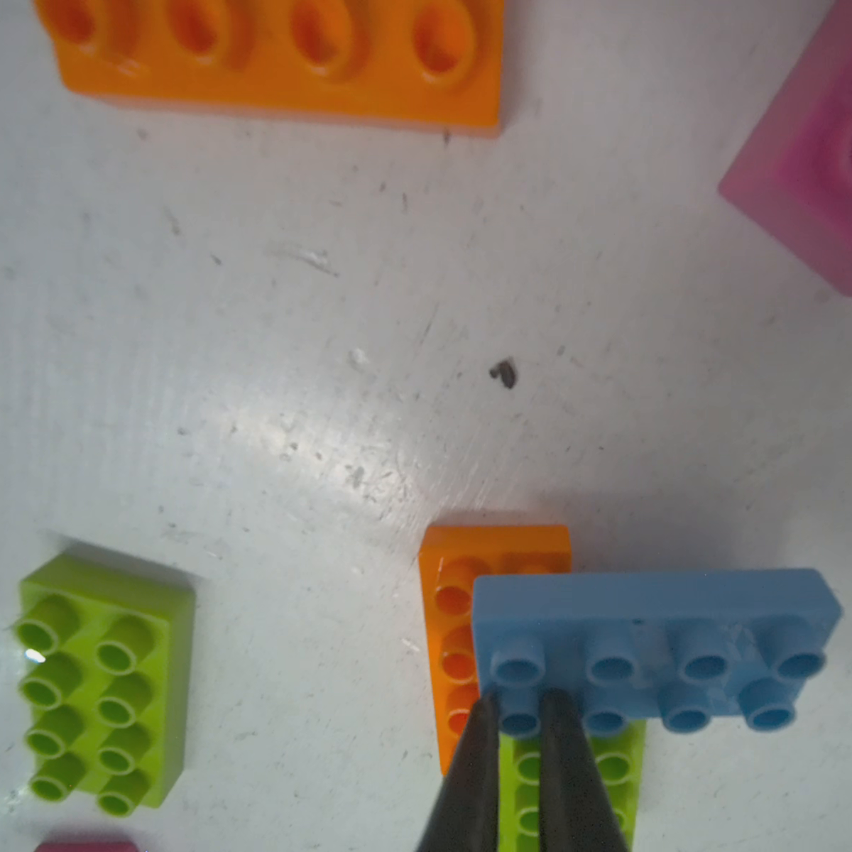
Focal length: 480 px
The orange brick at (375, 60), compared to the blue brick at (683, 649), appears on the left side in the image.
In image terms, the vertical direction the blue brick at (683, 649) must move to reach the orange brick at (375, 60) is up.
